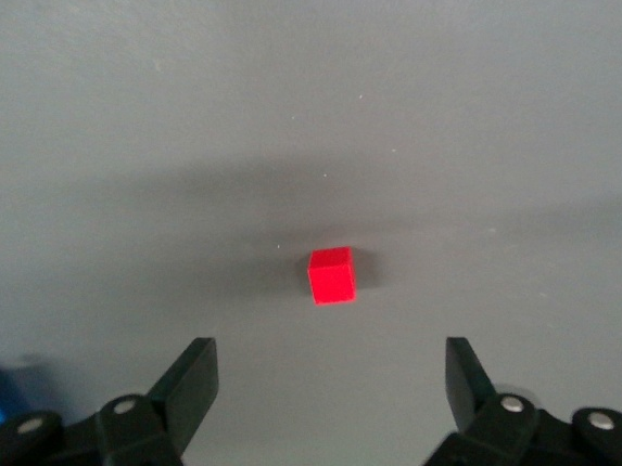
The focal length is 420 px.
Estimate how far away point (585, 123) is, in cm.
33.8
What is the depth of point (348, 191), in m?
0.358
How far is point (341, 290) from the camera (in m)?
0.349
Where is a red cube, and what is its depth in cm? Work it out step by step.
Pixel: (331, 270)
Edge pixels: (328, 249), (334, 302)
Apparent size = √((334 - 328)² + (302 - 249)²) = 53 px
Actual size ≈ 4.6 cm
Distance = focal length · actual size / apparent size = 420 · 4.6 / 53 = 36.5 cm
